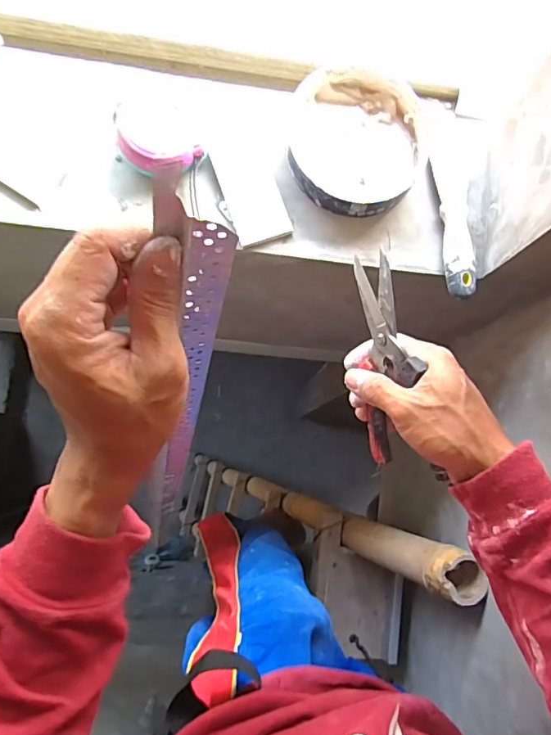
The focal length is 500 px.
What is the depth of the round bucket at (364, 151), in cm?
53.8
